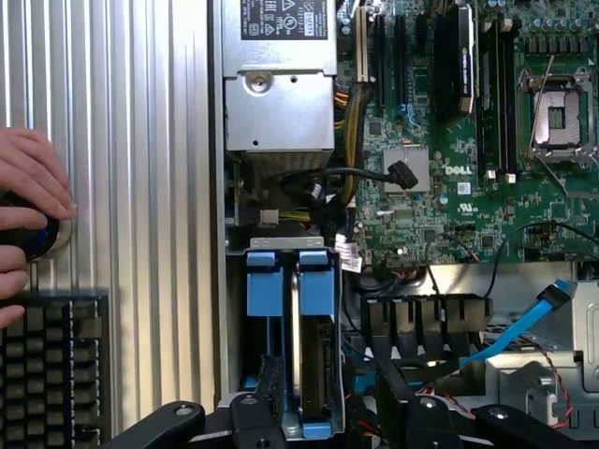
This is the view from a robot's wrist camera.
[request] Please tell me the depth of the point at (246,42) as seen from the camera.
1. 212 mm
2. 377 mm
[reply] 1
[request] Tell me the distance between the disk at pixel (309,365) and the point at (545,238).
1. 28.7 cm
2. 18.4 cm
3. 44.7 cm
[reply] 1
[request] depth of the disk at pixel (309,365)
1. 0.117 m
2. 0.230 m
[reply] 2
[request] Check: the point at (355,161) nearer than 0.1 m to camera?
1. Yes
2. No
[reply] 2
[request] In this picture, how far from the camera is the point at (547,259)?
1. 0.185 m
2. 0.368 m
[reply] 2
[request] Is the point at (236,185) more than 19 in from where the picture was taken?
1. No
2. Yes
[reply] 1
